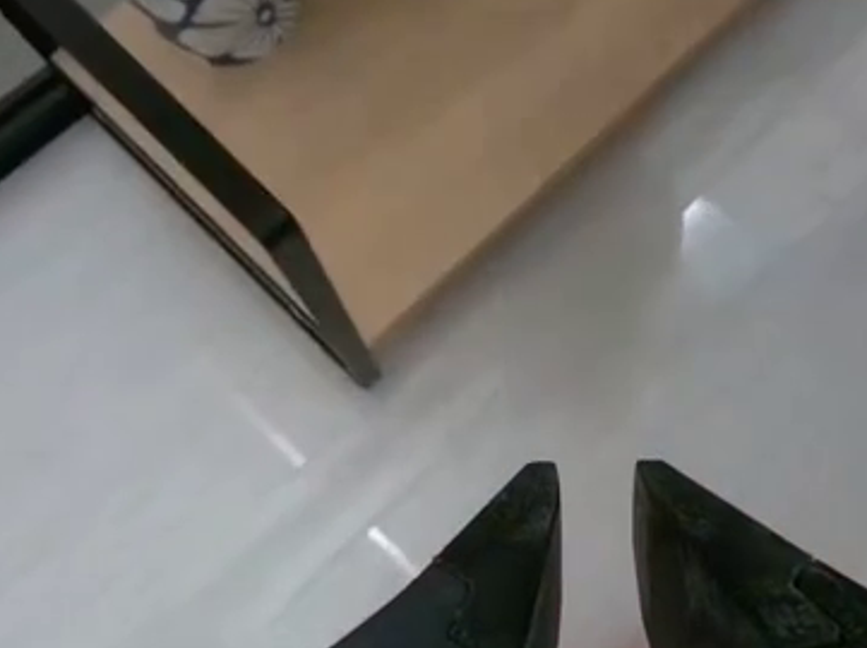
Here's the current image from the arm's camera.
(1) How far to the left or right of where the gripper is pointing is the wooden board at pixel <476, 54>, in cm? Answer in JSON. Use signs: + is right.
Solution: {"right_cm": -3.4}
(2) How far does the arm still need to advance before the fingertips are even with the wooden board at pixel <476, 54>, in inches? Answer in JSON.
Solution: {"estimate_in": 11.2}
